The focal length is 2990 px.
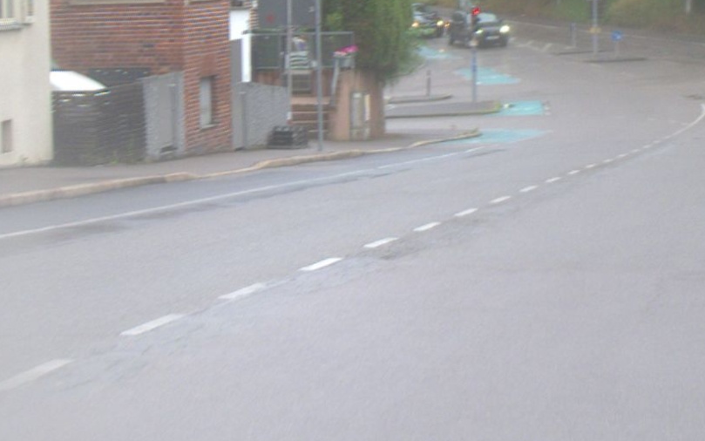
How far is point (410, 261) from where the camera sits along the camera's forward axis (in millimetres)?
22453

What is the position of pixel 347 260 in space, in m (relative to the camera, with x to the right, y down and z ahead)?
(-0.04, 0.30, 22.93)

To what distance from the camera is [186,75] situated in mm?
49333

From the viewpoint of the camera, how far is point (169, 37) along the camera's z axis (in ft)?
168

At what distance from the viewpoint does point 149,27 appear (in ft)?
168

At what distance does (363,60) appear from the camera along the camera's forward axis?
6884 cm

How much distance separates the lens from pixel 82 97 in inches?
1773

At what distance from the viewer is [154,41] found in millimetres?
51110

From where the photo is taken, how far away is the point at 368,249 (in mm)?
23870

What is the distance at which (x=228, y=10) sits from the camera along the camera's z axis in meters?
52.4
